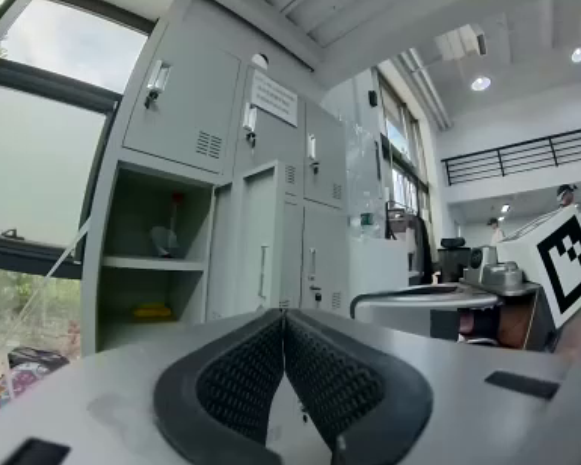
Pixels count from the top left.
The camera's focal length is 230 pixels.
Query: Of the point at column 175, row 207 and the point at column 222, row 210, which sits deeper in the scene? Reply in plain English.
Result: It would be the point at column 175, row 207.
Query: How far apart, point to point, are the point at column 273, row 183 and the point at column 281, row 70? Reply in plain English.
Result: Around 149.1 cm, point to point.
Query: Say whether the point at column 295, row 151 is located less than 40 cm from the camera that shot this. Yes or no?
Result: no
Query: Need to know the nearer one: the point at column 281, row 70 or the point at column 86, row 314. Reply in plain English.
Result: Pretty sure it's the point at column 86, row 314.
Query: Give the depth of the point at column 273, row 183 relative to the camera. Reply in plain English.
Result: About 39.7 cm.
